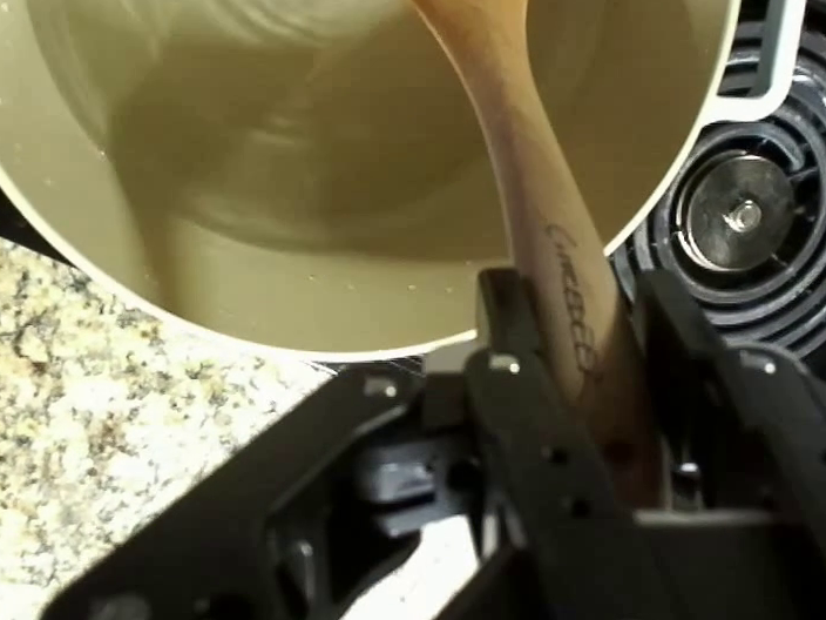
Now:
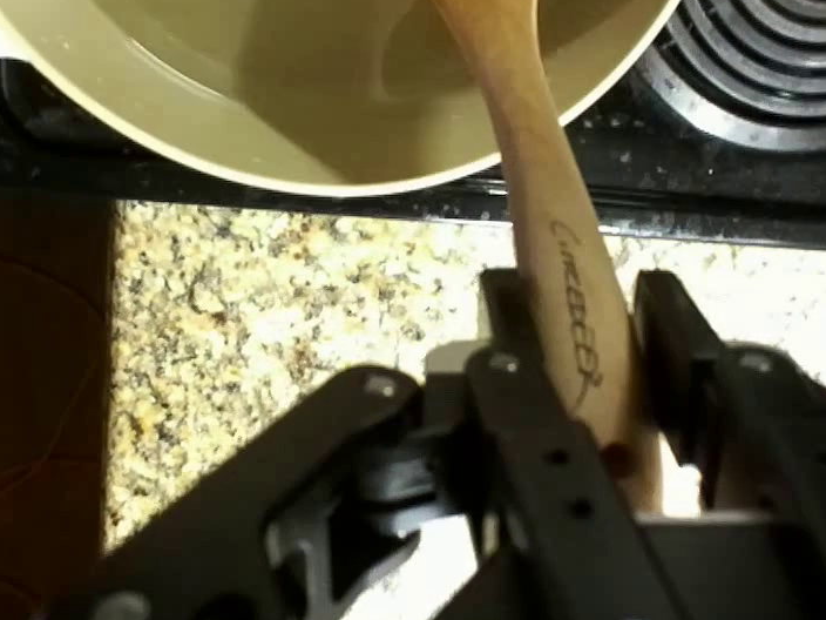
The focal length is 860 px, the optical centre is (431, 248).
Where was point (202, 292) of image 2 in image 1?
[31, 337]
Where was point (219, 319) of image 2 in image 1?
[38, 370]
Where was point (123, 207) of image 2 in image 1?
out of view
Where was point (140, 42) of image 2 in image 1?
[72, 101]
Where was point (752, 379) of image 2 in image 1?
on the gripper
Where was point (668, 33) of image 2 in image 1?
hidden
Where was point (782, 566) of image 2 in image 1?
on the gripper
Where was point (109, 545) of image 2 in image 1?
out of view
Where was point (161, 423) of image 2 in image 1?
out of view
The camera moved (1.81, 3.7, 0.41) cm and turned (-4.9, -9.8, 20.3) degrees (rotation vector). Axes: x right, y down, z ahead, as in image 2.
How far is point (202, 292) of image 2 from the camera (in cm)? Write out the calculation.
In image 1: (31, 337)
Lens distortion: small
Corrected for the turn = (31, 337) rotated by (4.9, 9.8, -20.3) degrees = (237, 361)
Parallax in y = 361 - 292 = 69 px
Pixels from centre = 361 - 248 = 113 px
Depth = (focal length * move down - pixels from centre * move ahead) / parallax = (860 * 3.7 - 113 * 0.41) / 69 = (3182 - 46.33) / 69 = 3135.67 / 69 = 45.4 cm
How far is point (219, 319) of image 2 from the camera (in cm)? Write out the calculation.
In image 1: (38, 370)
Lens distortion: small
Corrected for the turn = (38, 370) rotated by (4.9, 9.8, -20.3) degrees = (254, 387)
Parallax in y = 387 - 319 = 68 px
Pixels from centre = 387 - 248 = 139 px
Depth = (focal length * move down - pixels from centre * move ahead) / parallax = (860 * 3.7 - 139 * 0.41) / 68 = (3182 - 56.99) / 68 = 3125.01 / 68 = 46.0 cm
